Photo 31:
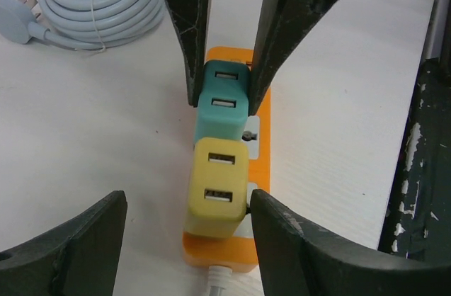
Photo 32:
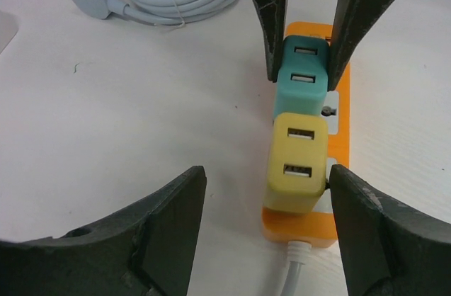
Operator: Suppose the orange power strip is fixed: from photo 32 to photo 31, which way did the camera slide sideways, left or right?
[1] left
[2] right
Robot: [2]
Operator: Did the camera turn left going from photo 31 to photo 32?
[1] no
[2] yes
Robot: [2]
